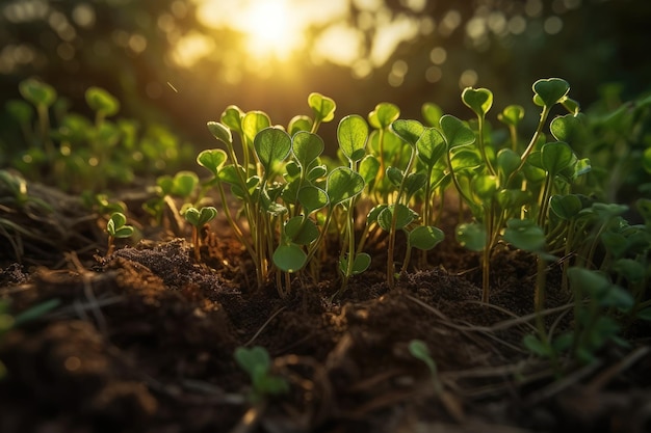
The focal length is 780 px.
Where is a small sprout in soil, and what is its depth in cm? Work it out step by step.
Position in the image: (199, 223)
Edges: (197, 262), (201, 208)
Size in the image = √((201 − 197)² + (262 − 208)²) = 54 px
Physical size ≈ 2.0 cm
Distance = focal length × physical size / size in the image = 780 × 2.0 / 54 = 28.9 cm
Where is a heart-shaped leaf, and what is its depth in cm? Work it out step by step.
Position in the image: (271, 147)
Edges: (267, 178), (275, 128)
Size in the image = √((275 − 267)² + (178 − 128)²) = 51 px
Physical size ≈ 1.7 cm
Distance = focal length × physical size / size in the image = 780 × 1.7 / 51 = 26.0 cm
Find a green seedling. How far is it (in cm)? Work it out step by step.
Position in the image: (427, 360)
Edges: (414, 340), (442, 393)
Size in the image = √((442 − 414)² + (393 − 340)²) = 60 px
Physical size ≈ 1.7 cm
Distance = focal length × physical size / size in the image = 780 × 1.7 / 60 = 22.1 cm
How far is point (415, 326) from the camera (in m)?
0.24
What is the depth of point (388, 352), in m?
0.24
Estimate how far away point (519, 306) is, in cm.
27.4
